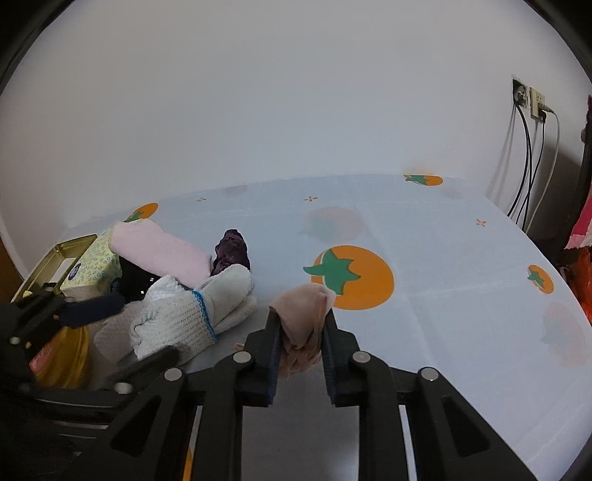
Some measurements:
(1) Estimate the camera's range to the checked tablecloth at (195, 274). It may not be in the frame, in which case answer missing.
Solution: missing
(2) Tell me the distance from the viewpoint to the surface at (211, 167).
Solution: 382 millimetres
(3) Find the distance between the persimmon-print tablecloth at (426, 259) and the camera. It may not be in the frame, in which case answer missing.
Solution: 204 millimetres
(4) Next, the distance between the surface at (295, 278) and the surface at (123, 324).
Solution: 145 millimetres
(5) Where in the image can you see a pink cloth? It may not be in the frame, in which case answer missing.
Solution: (302, 315)
